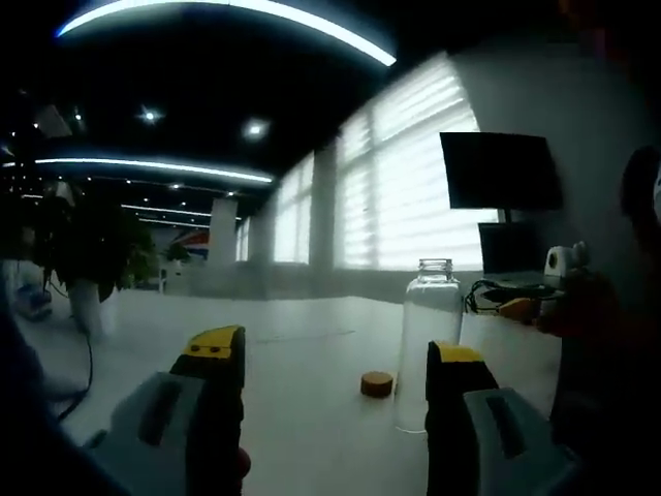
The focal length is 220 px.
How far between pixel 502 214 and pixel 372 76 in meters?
2.395

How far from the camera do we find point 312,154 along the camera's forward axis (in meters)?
3.361

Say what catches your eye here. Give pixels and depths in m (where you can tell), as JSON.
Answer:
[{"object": "cup", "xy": [428, 341]}, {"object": "white table", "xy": [300, 372], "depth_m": 0.344}, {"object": "lid", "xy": [377, 383], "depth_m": 0.270}]

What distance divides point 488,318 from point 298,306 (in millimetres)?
845

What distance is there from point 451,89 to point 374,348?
1.987 meters

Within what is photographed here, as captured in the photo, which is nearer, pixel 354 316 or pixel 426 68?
pixel 354 316

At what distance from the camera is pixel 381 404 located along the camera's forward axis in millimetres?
243

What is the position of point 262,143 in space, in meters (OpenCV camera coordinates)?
(-1.209, -1.605, 3.131)

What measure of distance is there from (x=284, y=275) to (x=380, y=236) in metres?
1.218

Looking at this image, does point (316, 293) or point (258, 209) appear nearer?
point (316, 293)

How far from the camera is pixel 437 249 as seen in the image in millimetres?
1453

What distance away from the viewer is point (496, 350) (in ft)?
1.181

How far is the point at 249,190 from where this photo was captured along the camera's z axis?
476.4cm

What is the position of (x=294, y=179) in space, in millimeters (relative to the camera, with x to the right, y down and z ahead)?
(-771, -1138, 3767)

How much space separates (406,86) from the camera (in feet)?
5.860

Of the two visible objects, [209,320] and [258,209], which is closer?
[209,320]

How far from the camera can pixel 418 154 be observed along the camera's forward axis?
1.663m

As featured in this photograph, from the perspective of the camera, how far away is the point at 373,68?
202.6 centimetres
